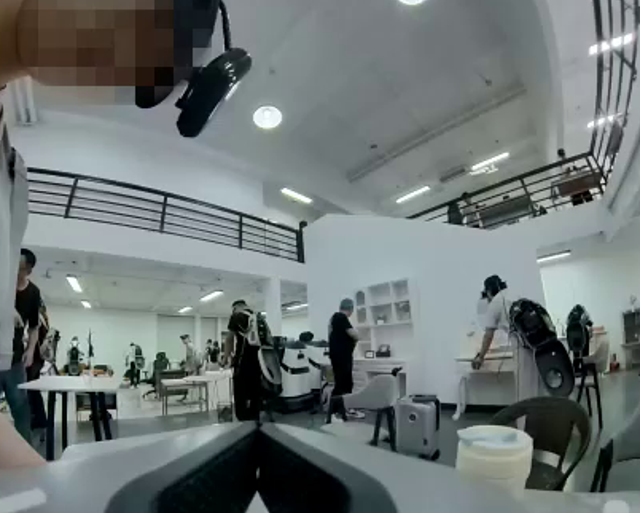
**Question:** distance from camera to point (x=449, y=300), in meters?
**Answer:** about 3.053 meters

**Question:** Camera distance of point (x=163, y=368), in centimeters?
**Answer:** about 446.2 centimeters

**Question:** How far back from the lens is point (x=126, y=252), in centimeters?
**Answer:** about 279.0 centimeters

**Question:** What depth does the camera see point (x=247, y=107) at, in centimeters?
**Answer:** about 477.3 centimeters

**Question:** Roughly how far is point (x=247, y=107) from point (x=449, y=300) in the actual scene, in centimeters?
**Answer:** about 514.6 centimeters

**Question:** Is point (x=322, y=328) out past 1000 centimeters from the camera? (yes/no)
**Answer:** no

